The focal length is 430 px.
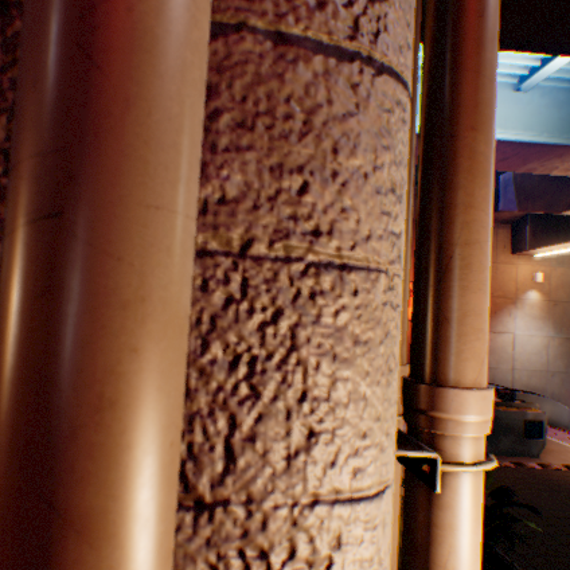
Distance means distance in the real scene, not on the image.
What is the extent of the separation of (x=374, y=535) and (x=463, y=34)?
4.27ft

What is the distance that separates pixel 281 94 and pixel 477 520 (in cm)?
118

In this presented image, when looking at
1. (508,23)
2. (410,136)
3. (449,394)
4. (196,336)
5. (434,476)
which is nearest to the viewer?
(196,336)

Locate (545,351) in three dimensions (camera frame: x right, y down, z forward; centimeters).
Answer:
(1093, 286, 1963)

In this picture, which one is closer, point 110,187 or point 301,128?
point 110,187

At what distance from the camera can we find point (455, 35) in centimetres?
129

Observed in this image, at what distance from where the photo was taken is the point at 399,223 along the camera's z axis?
887 millimetres

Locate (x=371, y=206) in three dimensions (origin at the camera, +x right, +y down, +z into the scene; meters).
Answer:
(0.16, -0.14, 0.82)

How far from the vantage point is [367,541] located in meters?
0.79

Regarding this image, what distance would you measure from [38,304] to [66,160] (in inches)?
4.9

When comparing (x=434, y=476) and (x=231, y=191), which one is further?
(x=434, y=476)

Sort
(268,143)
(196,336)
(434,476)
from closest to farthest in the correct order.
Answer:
(196,336) < (268,143) < (434,476)

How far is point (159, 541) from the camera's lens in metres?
0.39

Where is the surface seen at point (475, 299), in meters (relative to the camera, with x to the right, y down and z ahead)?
(0.51, 0.04, 1.23)

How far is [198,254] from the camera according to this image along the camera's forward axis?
70 centimetres

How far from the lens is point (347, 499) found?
0.77 m

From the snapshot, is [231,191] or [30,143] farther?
[231,191]

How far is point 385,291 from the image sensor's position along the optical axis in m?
0.84

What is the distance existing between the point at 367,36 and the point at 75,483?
33.7 inches

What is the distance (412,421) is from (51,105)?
3.88ft

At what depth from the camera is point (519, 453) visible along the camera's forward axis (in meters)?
10.8

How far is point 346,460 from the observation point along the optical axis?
30.3 inches

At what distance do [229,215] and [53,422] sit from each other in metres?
0.45
